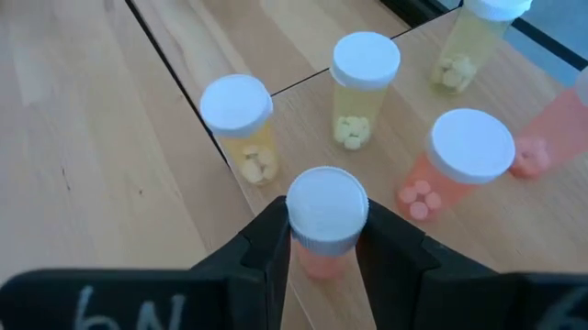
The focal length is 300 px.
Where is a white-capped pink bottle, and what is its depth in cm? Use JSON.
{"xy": [325, 220], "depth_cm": 8.8}
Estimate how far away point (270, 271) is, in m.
0.063
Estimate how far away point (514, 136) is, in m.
0.159
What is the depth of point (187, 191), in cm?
21.1
